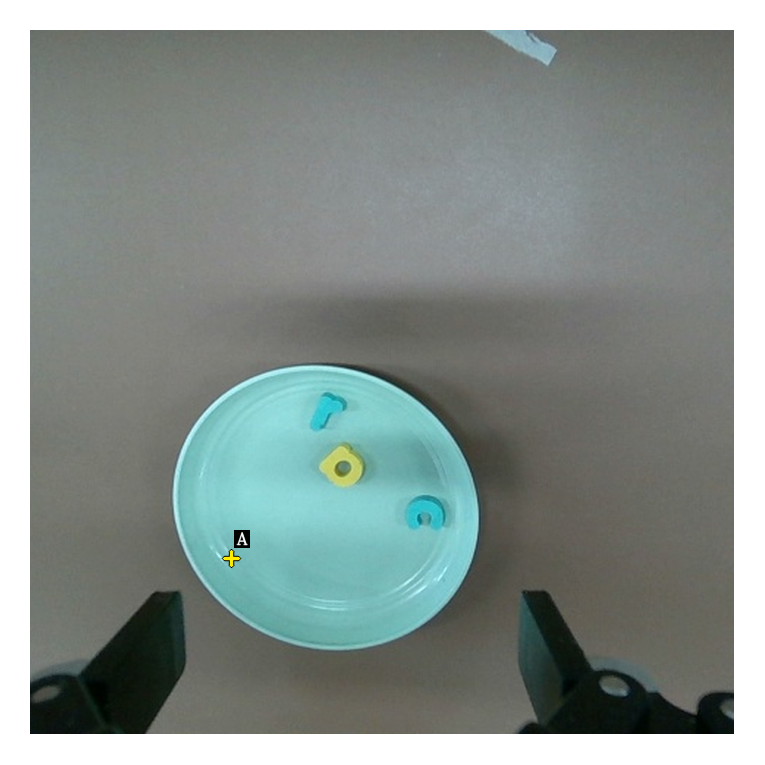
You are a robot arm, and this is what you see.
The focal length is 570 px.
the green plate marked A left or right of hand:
left
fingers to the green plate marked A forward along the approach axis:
22.3 centimeters
